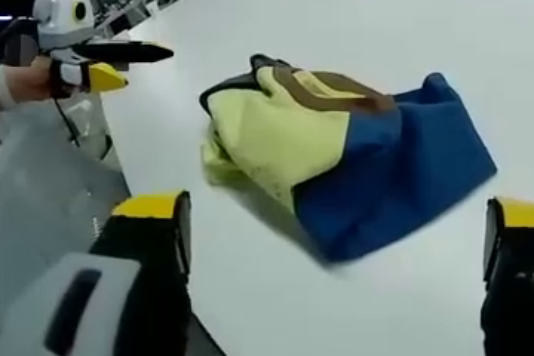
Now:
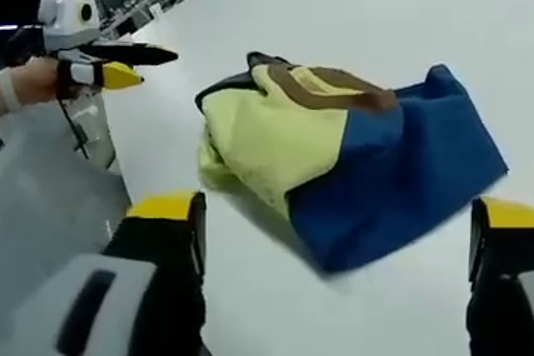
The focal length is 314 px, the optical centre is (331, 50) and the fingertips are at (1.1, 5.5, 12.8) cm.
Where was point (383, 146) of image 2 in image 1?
[381, 145]
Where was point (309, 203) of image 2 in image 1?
[313, 198]
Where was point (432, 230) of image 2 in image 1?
[427, 224]
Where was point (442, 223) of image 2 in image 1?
[437, 218]
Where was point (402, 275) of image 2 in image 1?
[402, 266]
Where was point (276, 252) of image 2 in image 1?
[280, 245]
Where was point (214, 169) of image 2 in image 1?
[218, 165]
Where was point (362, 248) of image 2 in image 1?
[362, 240]
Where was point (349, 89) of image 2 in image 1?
[350, 93]
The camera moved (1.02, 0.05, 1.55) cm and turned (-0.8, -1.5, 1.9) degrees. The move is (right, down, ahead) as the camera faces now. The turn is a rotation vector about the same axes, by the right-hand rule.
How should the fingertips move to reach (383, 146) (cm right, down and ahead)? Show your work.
In image 1: (381, 145)
Lens distortion: small
Corrected for the turn = (381, 145) rotated by (0.8, 1.5, -1.9) degrees = (392, 139)
Parallax in x = 392 - 383 = 9 px, too small to triangulate
Estimated depth ≈ 20.3 cm
Right of the camera ≈ 3.5 cm
Down from the camera ≈ 6.5 cm
Offset = (right, down, depth) - fingertips = (3.5, 6.5, 20.3) - (1.1, 5.5, 12.8) = (2.4, 1.0, 7.5) cm
Between the fingers? no
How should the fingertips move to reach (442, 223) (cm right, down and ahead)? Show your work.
In image 1: (437, 218)
Lens distortion: too large to triangulate
Estimated depth ≈ 16.2 cm
Right of the camera ≈ 6.8 cm
Down from the camera ≈ 10.5 cm
Offset = (right, down, depth) - fingertips = (6.8, 10.5, 16.2) - (1.1, 5.5, 12.8) = (5.7, 5.0, 3.4) cm
Between the fingers? no
